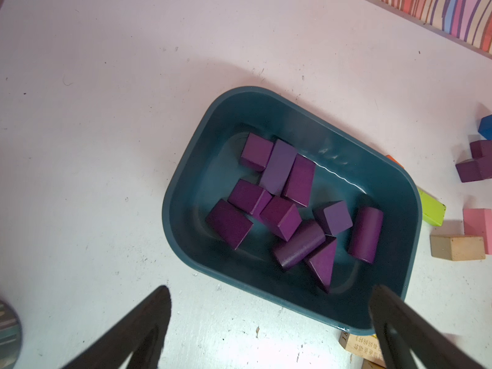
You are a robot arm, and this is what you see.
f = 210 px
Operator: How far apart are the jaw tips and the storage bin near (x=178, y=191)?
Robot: 4.8in
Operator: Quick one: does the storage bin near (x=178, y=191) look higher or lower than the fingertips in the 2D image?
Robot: higher
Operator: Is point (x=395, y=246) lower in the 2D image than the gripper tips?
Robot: no
